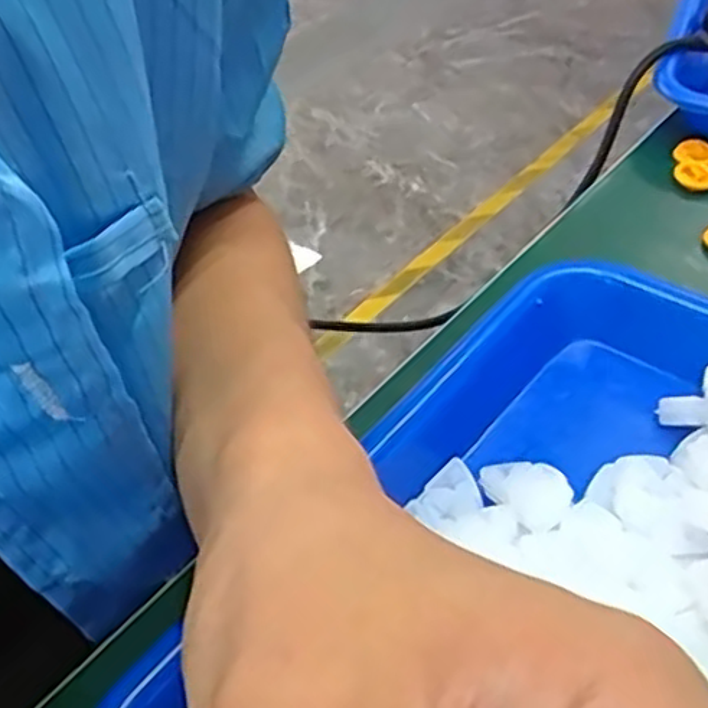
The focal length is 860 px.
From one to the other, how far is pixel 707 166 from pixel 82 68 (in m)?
0.314

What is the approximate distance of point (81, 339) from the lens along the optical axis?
162mm

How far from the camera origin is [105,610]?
25.3 cm

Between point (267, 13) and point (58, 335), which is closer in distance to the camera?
point (58, 335)

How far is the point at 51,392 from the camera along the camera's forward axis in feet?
0.569

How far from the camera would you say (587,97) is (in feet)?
5.909

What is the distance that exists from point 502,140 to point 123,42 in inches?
63.73

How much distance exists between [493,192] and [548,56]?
492 mm

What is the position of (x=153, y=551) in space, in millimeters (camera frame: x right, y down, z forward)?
(-58, 58, 253)

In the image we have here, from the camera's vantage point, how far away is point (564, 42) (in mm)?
1923

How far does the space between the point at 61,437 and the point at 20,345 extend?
4.5cm

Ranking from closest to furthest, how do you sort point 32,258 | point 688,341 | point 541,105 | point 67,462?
point 32,258
point 67,462
point 688,341
point 541,105

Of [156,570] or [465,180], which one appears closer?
[156,570]

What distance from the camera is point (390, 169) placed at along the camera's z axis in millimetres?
1655

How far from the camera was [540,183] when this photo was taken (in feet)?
5.263

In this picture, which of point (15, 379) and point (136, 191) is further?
point (136, 191)

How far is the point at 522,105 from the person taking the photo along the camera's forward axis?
183.8 centimetres

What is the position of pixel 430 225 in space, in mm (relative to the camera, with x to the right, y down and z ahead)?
(138, -231, 1555)

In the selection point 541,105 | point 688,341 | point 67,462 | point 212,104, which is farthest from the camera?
point 541,105

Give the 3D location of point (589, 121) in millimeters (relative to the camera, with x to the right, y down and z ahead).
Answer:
(479, -472, 1755)

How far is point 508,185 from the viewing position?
5.320 feet

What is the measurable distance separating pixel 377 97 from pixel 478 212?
45.8cm

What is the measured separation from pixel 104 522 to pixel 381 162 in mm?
1499
